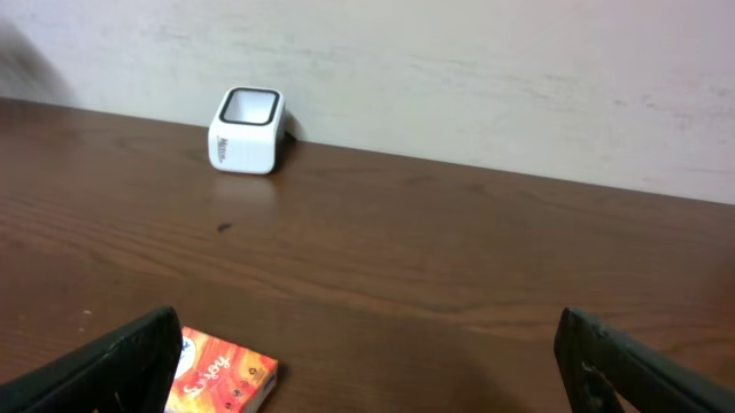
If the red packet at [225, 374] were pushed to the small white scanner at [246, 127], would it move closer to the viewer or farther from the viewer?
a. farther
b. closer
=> a.
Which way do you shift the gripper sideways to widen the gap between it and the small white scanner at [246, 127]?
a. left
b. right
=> b.
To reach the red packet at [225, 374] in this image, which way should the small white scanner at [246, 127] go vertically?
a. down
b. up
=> a.
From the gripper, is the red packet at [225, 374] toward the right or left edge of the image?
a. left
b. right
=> a.
